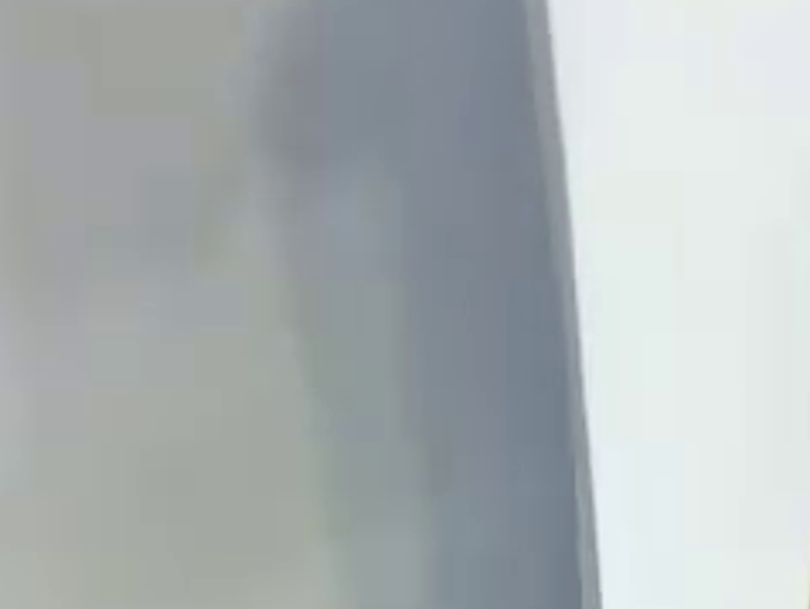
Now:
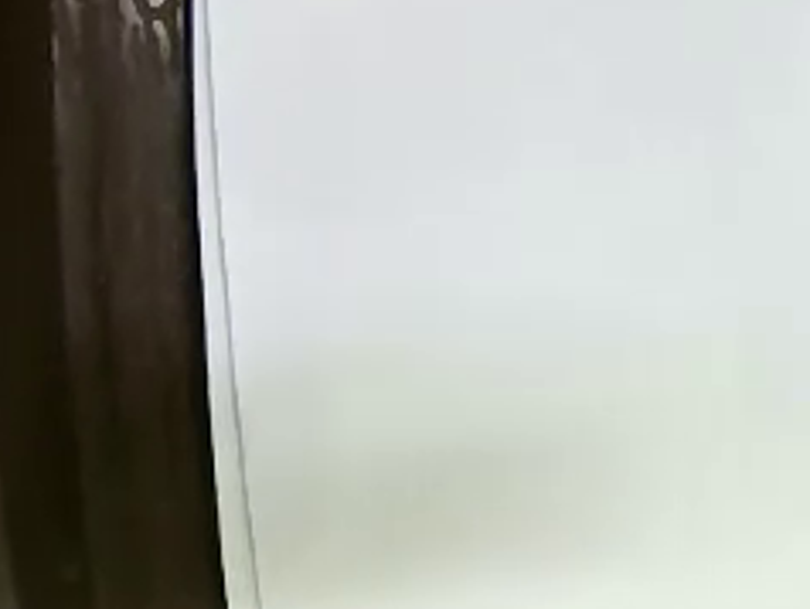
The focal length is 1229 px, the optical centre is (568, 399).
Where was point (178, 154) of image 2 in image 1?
out of view
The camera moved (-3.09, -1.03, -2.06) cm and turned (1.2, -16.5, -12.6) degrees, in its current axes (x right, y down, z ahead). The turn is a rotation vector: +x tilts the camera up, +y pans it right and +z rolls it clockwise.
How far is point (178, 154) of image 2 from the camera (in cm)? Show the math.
Same point in image 1: out of view, so can't triangulate
Depth by eye ≈ 14.1 cm
